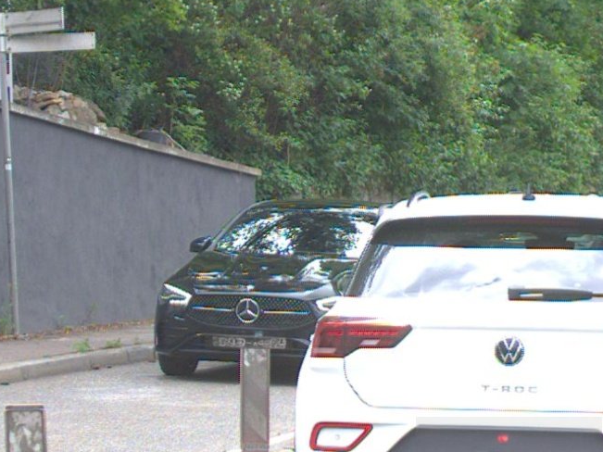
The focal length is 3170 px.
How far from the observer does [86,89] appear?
34406mm

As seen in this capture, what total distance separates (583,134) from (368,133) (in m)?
13.0

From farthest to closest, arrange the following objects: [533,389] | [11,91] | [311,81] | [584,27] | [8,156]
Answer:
[584,27] → [311,81] → [11,91] → [8,156] → [533,389]

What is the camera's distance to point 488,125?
46381 millimetres

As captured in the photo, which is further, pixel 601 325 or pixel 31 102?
pixel 31 102

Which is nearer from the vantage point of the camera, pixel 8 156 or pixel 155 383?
pixel 155 383

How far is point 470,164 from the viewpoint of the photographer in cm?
4525

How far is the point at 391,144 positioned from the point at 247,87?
10.3 ft

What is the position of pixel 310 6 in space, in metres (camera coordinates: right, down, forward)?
(0.11, -2.68, 39.08)

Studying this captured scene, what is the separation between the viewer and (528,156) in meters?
48.8

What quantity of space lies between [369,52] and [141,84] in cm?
608

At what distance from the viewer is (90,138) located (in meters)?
30.1

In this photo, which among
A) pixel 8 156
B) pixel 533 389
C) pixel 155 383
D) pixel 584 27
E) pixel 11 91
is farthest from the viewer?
pixel 584 27

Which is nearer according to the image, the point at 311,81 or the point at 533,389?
the point at 533,389

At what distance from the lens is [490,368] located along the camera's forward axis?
11625mm

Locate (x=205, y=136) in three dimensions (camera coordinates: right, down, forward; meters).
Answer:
(-1.08, -1.00, 35.73)

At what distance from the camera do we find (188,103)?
38.5m

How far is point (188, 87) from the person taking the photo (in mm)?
39777

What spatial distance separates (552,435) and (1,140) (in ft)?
55.5

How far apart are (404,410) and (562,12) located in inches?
1562

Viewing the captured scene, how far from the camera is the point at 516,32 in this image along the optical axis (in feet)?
160

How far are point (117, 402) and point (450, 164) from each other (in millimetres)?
21949

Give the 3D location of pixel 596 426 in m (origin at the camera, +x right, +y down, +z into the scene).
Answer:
(1.08, 0.73, 11.62)
